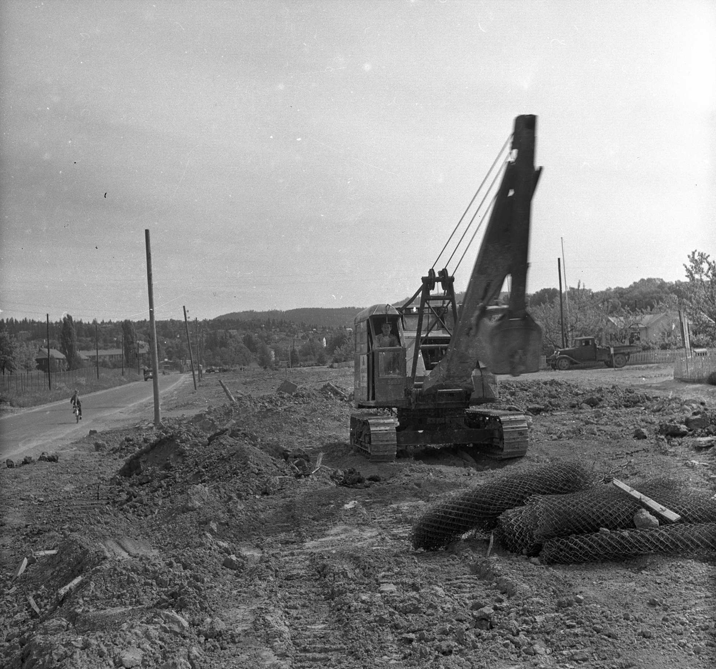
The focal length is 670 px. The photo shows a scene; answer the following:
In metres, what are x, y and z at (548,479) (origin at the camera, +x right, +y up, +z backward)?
(2.05, -1.56, -7.21)

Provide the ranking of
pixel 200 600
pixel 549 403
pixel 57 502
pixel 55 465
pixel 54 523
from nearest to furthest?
pixel 200 600
pixel 54 523
pixel 57 502
pixel 55 465
pixel 549 403

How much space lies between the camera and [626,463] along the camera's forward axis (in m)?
10.5

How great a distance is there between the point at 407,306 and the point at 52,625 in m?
8.75

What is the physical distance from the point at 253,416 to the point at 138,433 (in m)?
4.14

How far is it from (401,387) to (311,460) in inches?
104

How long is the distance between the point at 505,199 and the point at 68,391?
53.9m

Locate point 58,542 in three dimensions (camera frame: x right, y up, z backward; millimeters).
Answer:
(-3646, -2530, -8148)

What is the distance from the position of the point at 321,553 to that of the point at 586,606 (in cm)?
284

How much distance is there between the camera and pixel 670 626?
14.7 feet

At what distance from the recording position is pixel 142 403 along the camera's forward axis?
134ft

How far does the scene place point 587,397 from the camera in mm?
21516

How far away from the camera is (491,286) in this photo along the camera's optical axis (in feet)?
23.7

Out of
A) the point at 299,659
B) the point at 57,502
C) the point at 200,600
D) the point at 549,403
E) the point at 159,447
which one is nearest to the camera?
the point at 299,659

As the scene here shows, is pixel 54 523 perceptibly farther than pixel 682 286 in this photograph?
No

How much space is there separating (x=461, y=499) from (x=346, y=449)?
7553mm

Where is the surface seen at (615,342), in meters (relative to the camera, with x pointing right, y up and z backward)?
(20.21, -0.66, -52.50)

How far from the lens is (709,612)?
4.70 metres

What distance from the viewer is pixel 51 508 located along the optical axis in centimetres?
1067

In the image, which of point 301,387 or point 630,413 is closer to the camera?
point 630,413

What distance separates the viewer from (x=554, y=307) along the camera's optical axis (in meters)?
62.6

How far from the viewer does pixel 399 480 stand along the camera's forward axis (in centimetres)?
1034

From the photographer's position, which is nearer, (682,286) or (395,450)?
(395,450)
